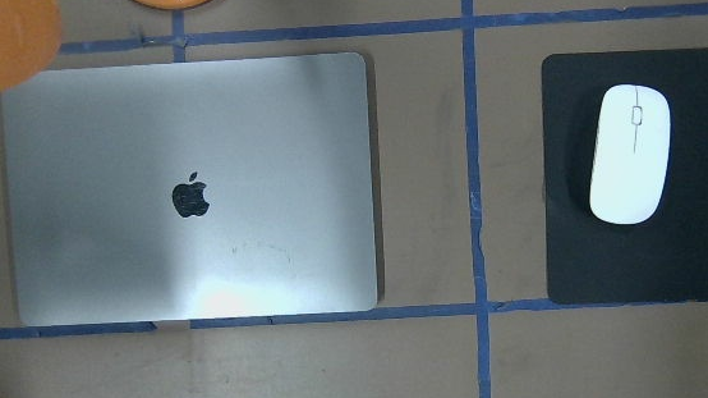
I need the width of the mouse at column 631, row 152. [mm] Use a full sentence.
The width across the mouse at column 631, row 152 works out to 59 mm.

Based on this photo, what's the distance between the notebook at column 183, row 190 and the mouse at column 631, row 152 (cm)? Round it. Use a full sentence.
The real-world distance between the notebook at column 183, row 190 and the mouse at column 631, row 152 is approximately 37 cm.

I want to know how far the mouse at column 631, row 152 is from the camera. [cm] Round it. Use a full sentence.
In camera coordinates, the mouse at column 631, row 152 has a depth of 47 cm.

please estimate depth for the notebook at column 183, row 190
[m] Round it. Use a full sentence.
Looking through the camera, the notebook at column 183, row 190 is about 0.49 m away.

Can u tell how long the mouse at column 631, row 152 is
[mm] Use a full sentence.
At full length, the mouse at column 631, row 152 measures close to 112 mm.

